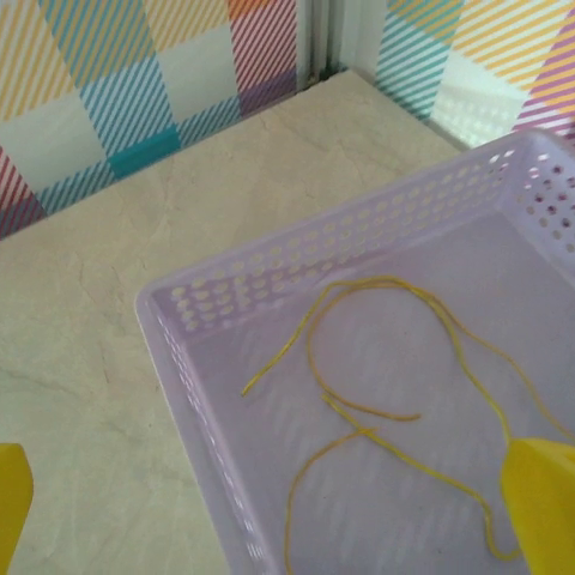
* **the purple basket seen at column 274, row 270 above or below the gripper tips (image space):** above
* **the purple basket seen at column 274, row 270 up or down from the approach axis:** down
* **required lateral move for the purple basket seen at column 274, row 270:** right
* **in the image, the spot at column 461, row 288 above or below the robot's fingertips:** above
